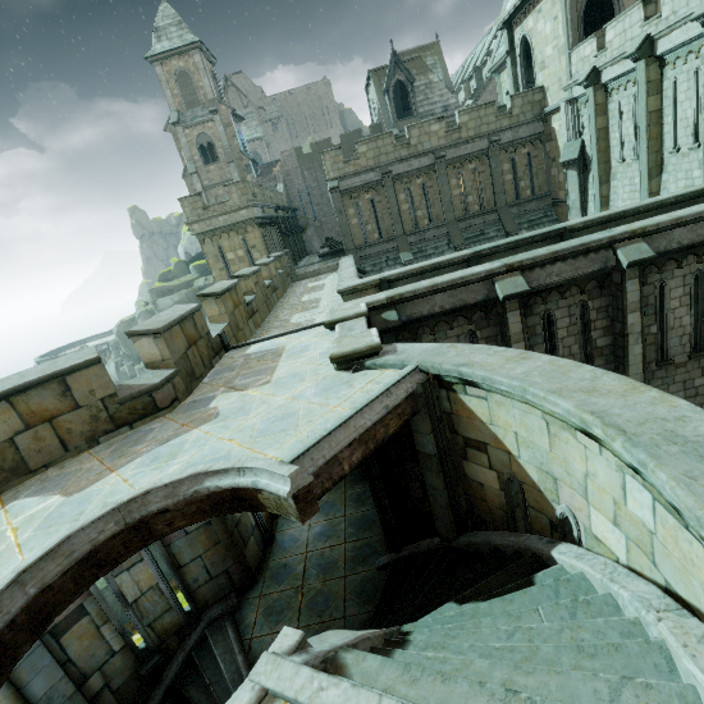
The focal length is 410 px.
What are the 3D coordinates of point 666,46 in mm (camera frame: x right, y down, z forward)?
(11215, -10884, 14746)

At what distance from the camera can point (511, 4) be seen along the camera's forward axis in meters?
23.5

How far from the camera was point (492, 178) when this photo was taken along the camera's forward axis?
24.7 metres

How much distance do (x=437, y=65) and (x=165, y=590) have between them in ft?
173

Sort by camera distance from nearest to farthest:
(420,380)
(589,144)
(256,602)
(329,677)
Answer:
(329,677) < (420,380) < (256,602) < (589,144)

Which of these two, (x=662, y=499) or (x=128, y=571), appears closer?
(x=662, y=499)

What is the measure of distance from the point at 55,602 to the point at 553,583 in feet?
17.3

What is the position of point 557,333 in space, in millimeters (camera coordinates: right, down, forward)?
(5910, -532, 11700)

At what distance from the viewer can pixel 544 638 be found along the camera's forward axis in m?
3.20

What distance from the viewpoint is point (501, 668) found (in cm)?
260

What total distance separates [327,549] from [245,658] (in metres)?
2.67

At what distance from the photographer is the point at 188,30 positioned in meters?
41.8

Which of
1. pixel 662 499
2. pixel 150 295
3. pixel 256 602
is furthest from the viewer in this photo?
pixel 150 295

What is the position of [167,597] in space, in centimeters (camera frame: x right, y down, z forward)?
(-362, 480, 795)

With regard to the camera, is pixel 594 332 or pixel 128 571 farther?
pixel 594 332

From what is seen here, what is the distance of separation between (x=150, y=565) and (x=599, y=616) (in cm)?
753

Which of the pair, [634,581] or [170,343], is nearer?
[634,581]

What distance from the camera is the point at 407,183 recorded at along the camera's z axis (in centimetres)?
2489

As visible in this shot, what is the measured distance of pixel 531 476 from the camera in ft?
17.9

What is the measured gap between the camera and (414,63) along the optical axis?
132ft

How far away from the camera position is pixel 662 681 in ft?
7.59

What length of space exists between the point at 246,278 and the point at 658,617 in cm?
1446

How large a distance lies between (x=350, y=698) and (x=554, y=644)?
167cm
